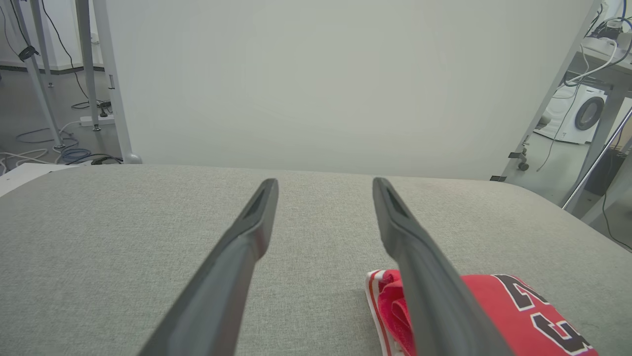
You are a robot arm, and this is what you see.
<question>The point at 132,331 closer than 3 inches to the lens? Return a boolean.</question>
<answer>False</answer>
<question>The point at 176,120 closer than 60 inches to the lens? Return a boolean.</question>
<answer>True</answer>
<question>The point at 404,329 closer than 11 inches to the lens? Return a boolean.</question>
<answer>True</answer>
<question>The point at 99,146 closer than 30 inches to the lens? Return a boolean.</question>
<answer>False</answer>
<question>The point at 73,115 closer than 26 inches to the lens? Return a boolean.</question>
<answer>False</answer>
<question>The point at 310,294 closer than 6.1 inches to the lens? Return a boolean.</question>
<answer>False</answer>
